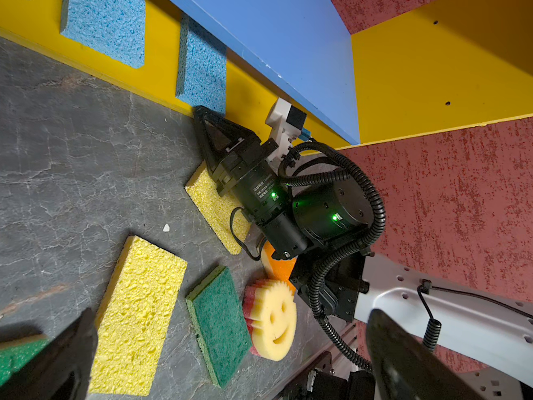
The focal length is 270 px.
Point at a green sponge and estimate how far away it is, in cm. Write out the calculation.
Location: (211, 301)
Endpoints: (205, 278), (234, 372)
Apparent size = √((234 − 205)² + (372 − 278)²) = 98 px
Real size ≈ 12.2 cm
Depth = focal length × real size / apparent size = 270 × 12.2 / 98 = 33.6 cm
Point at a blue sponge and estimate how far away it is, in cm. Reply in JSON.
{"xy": [103, 5], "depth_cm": 25.8}
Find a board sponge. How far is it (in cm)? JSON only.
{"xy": [141, 296], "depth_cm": 26.5}
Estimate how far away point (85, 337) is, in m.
0.087
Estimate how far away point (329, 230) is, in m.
0.275
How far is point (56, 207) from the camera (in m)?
0.232
